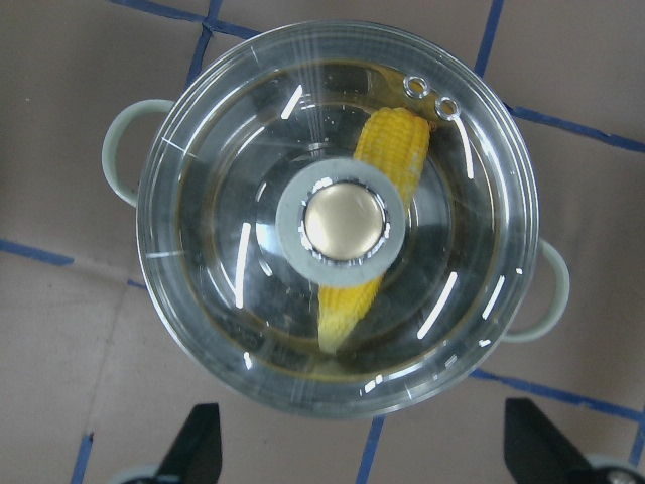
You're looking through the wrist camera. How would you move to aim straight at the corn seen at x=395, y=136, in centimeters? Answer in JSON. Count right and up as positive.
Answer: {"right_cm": 3.7, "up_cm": 11.2}
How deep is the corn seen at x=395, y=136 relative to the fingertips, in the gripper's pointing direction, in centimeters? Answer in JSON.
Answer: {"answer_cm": 17.7}
